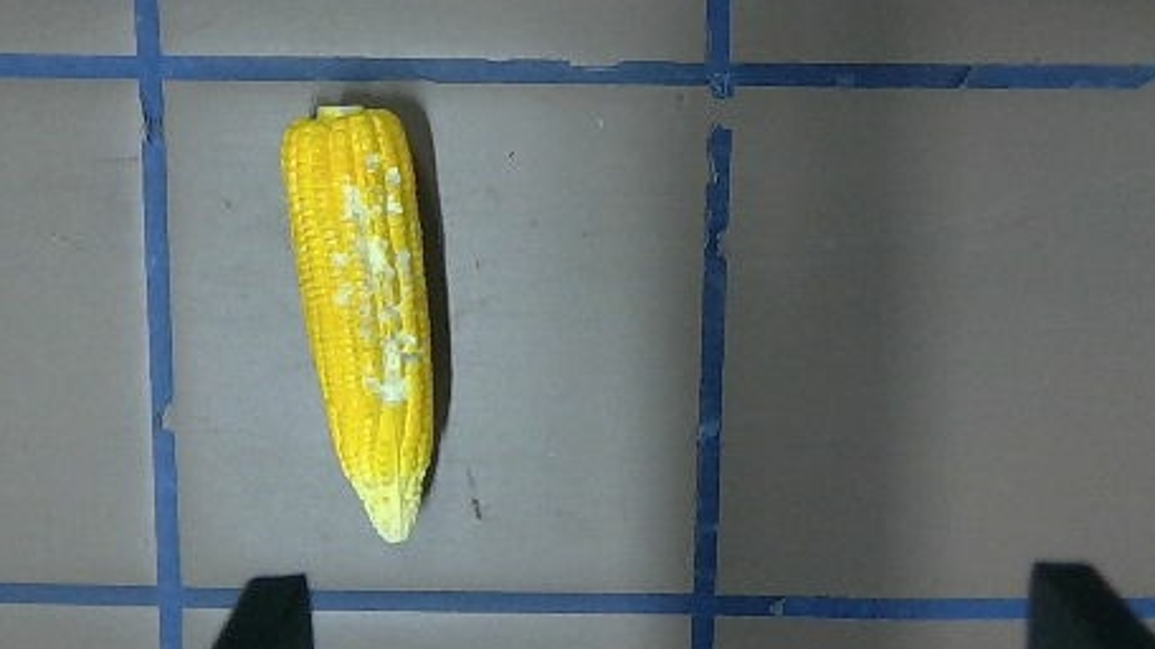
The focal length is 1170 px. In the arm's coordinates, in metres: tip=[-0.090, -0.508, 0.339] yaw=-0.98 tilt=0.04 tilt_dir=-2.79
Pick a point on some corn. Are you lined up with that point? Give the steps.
Corn: at (345, 158)
Where the gripper would land: (606, 194)
Gap right in the image ≈ -0.104 m
Gap up in the image ≈ 0.021 m
Image right, in the arm's axes = (cos(yaw), sin(yaw)) = (cos(-0.98), sin(-0.98)) = (0.557, -0.830)
Image up, in the arm's axes = (-sin(yaw), cos(yaw)) = (0.830, 0.557)
Move = gap right × image right + gap up × image up = -0.104 × (0.557, -0.830) + 0.021 × (0.830, 0.557) = (-0.040, 0.098) m
Target = tip + move = (-0.090, -0.508) + (-0.040, 0.098) = (-0.130, -0.410) m
Distance to move = √((-0.040)² + 0.098²) = 0.106 m
Lined up (within 0.02 m)? 0.106 ≥ 0.02, so no
